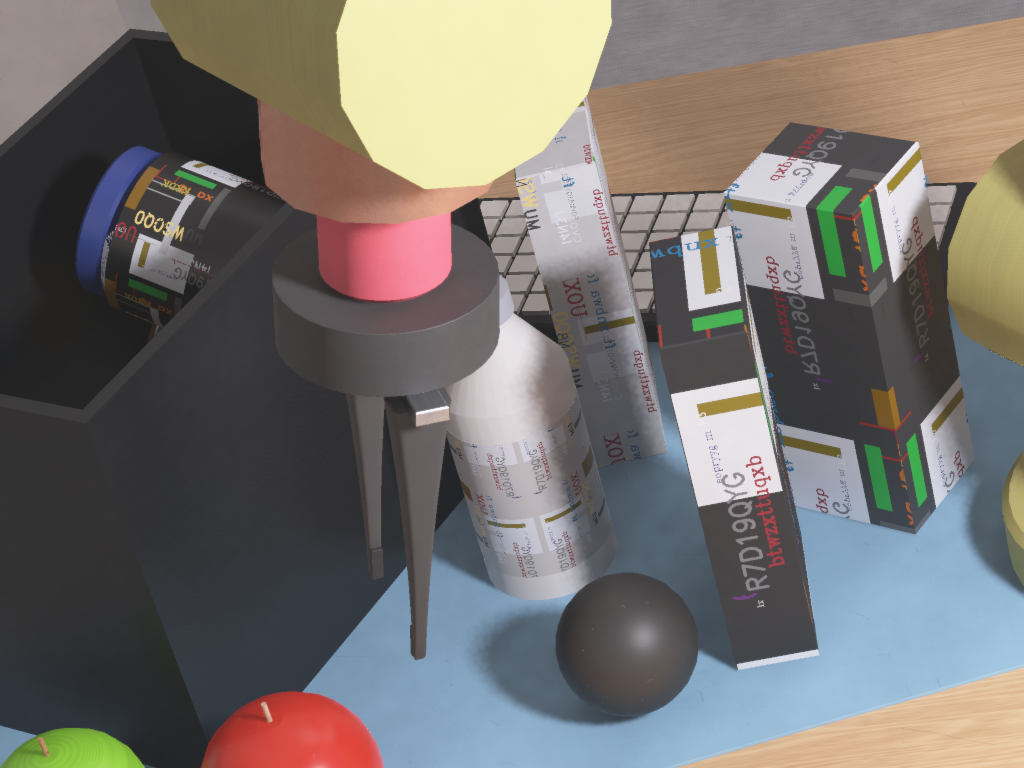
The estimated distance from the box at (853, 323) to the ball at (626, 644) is 0.19 m.
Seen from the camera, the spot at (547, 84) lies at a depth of 1.02 m.
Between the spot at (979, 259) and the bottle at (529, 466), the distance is 0.25 m.
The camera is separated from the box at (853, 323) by 1.45 m.
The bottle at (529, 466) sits 1.49 m from the camera.
